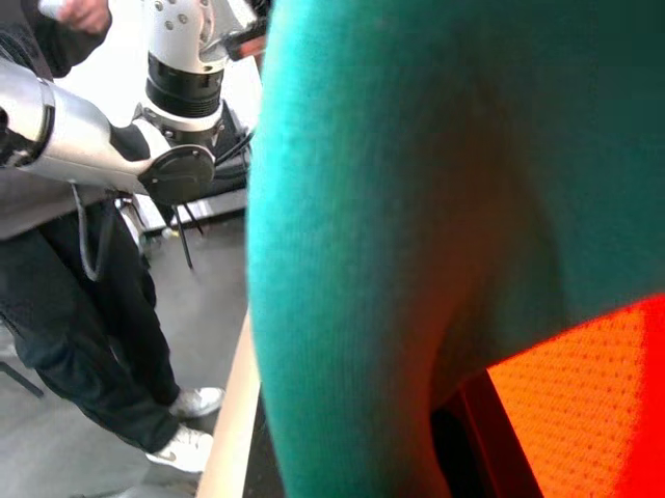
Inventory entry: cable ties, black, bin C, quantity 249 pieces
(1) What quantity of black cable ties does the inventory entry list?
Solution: The entry lists 249 pieces.
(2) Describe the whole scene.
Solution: A large teal fabric item fills much of the view close to the camera, with a bright orange textured surface at the lower right. On the left, a white and silver robot arm is in front of a person wearing dark trousers and white shoes. The floor behind is grey.
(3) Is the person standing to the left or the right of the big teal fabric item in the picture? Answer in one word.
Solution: Left
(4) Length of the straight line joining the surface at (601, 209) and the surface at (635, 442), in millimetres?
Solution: 191 mm
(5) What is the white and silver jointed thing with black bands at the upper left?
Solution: It is a robot arm.
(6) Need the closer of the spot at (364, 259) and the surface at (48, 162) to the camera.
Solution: The spot at (364, 259)
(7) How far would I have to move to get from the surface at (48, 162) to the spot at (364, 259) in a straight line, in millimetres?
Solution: 319 mm
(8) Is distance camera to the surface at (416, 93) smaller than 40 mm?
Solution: No
